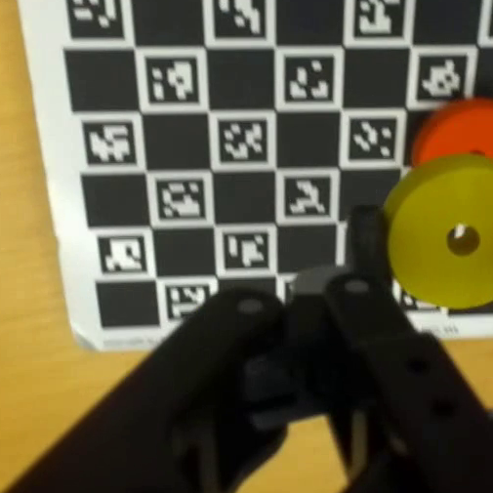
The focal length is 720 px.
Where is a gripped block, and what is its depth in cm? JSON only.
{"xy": [463, 282], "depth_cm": 16.2}
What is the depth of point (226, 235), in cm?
23.3
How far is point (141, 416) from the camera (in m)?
0.093
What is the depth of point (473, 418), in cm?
8.7
